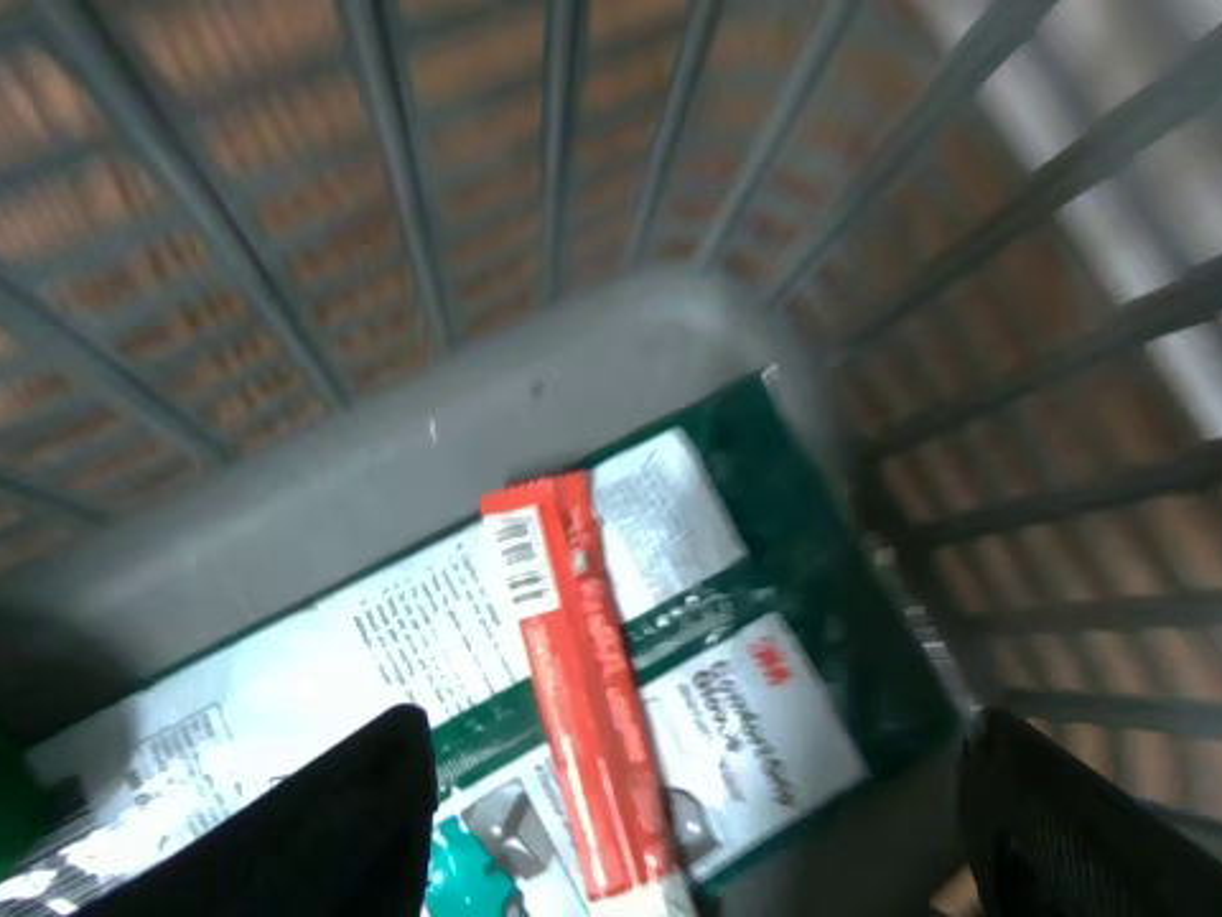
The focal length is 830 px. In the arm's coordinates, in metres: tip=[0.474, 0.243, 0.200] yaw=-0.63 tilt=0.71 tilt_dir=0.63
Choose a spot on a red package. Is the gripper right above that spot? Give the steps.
Red package: at (551, 589)
Going straight down, the gripper lands at: (551, 679)
Offset right in the picture ≈ -0.002 m
Offset up in the picture ≈ 0.026 m
Picture right, in the arm's axes = (cos(yaw), sin(yaw)) = (cos(-0.63), sin(-0.63)) = (0.808, -0.589)
Picture up, in the arm's axes = (-sin(yaw), cos(yaw)) = (0.589, 0.808)
Move = offset right * picture right + offset up * picture up = -0.002 * (0.808, -0.589) + 0.026 * (0.589, 0.808) = (0.014, 0.022) m
Goal = tip + move = (0.474, 0.243) + (0.014, 0.022) = (0.488, 0.265) m
Distance to move = sqrt(0.014^2 + 0.022^2) = 0.026 m
Lined up (within 0.02 m)? 0.026 >= 0.02, so no
